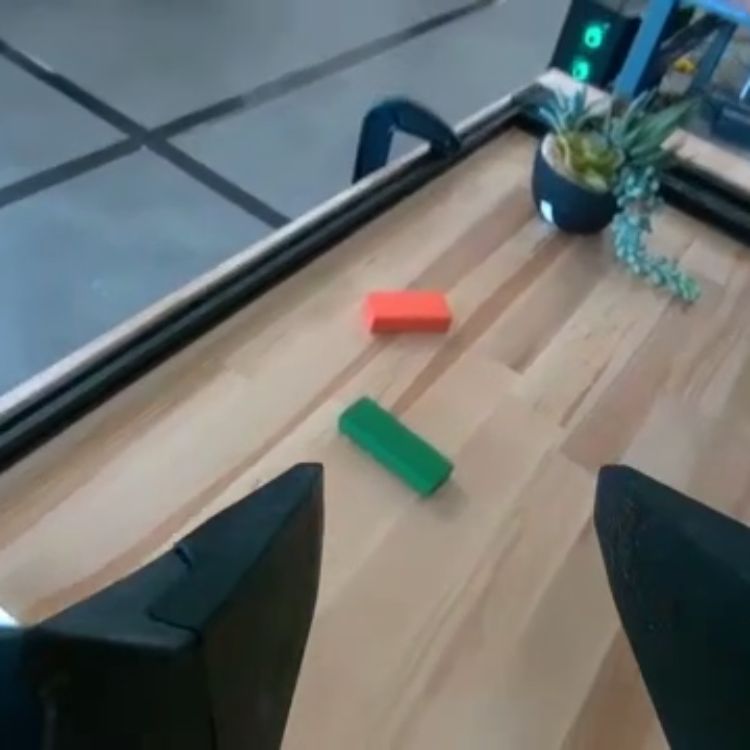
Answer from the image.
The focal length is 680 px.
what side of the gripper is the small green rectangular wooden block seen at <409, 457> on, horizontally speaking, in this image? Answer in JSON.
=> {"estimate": "left"}
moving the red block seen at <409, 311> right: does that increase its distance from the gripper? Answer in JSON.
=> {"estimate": false}
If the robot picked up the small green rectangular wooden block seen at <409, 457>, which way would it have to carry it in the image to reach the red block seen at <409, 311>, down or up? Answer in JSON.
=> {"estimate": "up"}
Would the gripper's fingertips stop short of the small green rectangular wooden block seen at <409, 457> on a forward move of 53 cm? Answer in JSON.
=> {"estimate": false}
